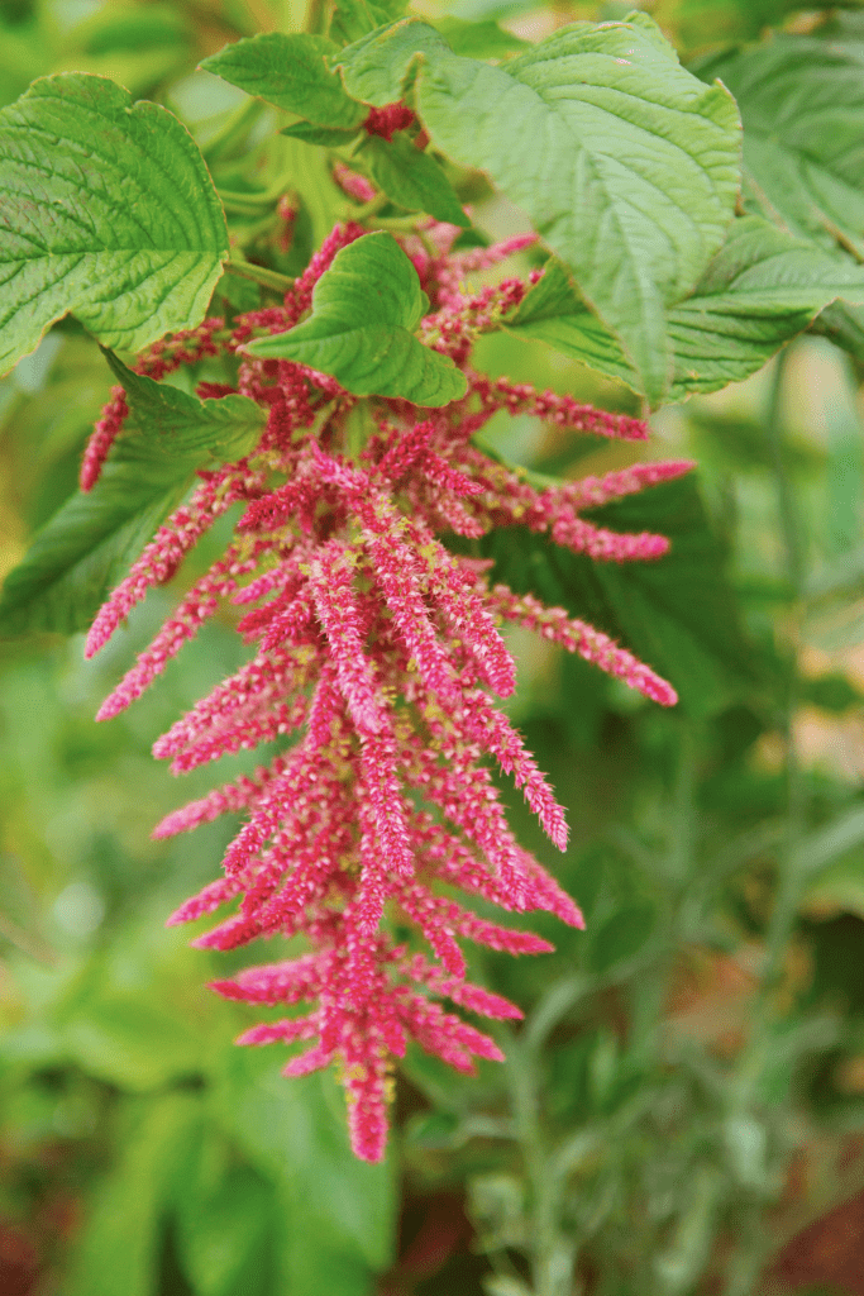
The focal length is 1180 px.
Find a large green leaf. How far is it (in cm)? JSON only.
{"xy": [583, 155], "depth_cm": 32.9}
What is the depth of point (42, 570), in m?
0.479
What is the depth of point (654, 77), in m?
0.339
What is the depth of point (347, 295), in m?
0.338
